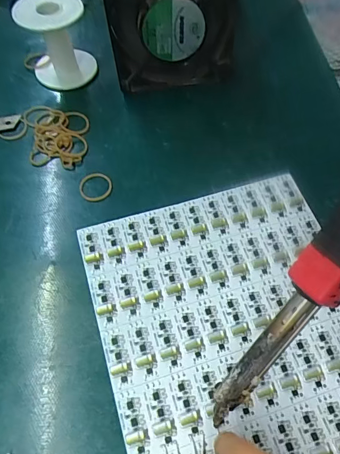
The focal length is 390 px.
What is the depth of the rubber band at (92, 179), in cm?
35.4
